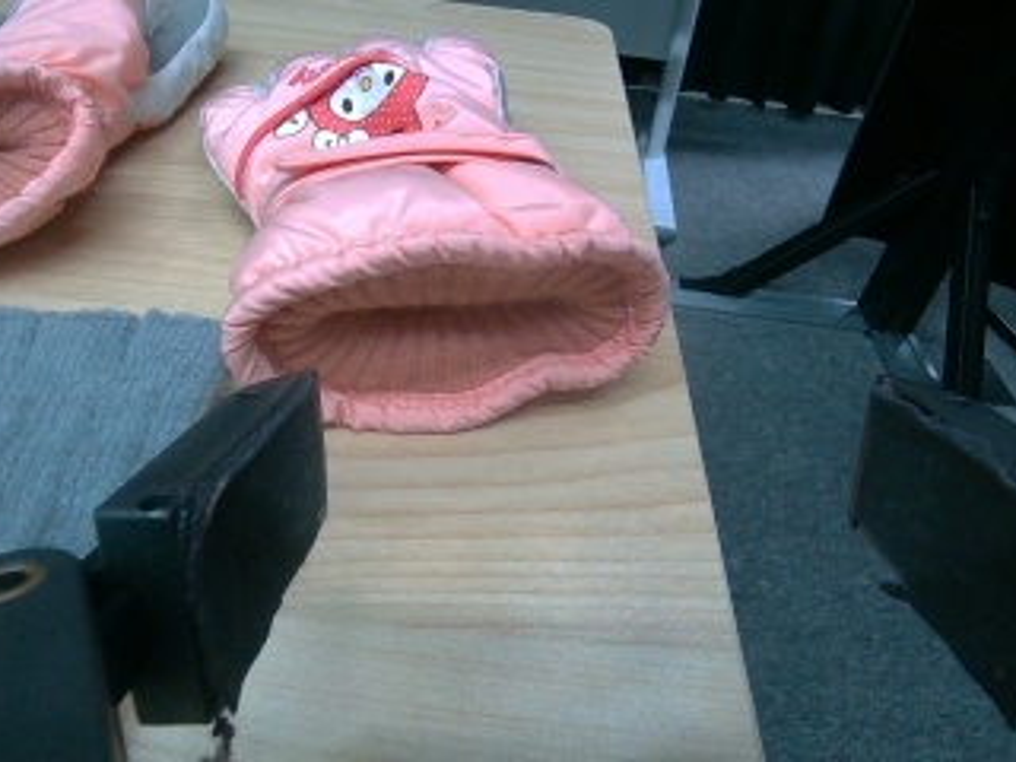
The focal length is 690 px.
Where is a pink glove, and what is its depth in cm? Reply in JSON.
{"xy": [442, 277], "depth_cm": 13.8}
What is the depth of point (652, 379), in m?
0.19
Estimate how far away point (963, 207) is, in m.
1.08
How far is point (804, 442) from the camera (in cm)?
103.3
